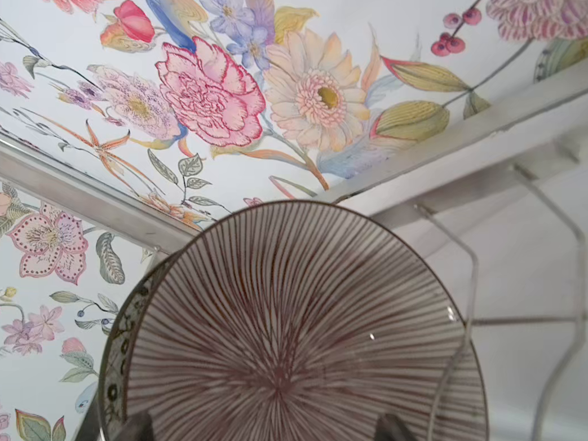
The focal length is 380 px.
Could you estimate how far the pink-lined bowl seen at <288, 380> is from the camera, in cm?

15.7 centimeters

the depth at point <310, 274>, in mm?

154 millimeters

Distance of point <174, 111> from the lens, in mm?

451 millimeters

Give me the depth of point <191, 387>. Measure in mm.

130 millimeters

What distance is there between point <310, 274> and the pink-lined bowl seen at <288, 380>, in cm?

4.2 centimeters

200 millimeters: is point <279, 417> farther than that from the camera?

no

